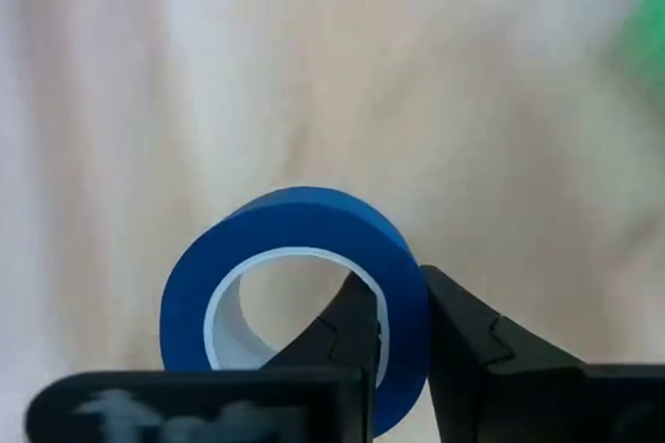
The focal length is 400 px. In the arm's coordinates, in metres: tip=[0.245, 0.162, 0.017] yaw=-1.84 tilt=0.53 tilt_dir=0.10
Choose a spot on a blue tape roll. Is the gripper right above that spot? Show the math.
Blue tape roll: at (301, 220)
Spot straight below the gripper: (405, 288)
Error right in the picture ≈ -0.017 m
Error up in the picture ≈ 0.014 m
Picture right, in the arm's axes = (cos(yaw), sin(yaw)) = (cos(-1.84), sin(-1.84)) = (-0.266, -0.964)
Picture up, in the arm's axes = (-sin(yaw), cos(yaw)) = (0.964, -0.266)
Move = error right * picture right + error up * picture up = -0.017 * (-0.266, -0.964) + 0.014 * (0.964, -0.266) = (0.018, 0.013) m
New position = tip + move = (0.245, 0.162) + (0.018, 0.013) = (0.263, 0.175) m
Distance to move = sqrt(0.018^2 + 0.013^2) = 0.022 m
Lined up (within 0.02 m)? 0.022 >= 0.02, so no
